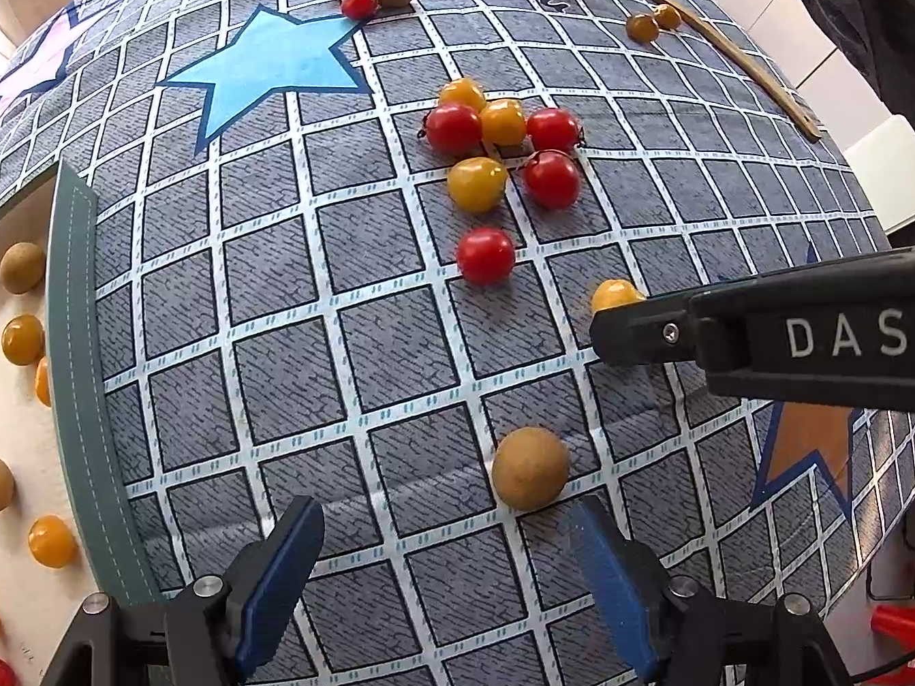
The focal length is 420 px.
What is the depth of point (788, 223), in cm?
17.2
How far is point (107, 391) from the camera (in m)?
0.128
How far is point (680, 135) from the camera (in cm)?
17.1
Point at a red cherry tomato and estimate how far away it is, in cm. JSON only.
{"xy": [485, 250], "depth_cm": 13.2}
